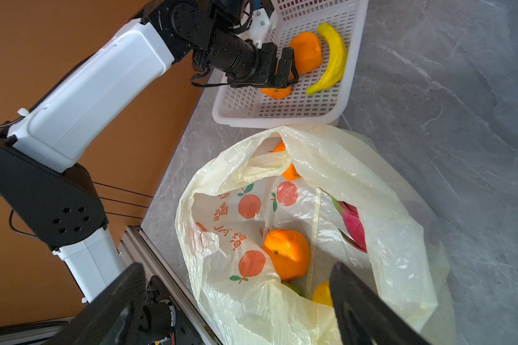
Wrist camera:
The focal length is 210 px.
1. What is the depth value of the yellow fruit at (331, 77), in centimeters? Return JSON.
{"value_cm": 40.5}
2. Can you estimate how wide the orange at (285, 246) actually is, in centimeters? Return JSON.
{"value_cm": 6.2}
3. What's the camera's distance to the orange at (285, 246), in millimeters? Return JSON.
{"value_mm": 327}
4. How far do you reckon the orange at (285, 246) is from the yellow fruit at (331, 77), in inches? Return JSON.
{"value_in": 11.7}
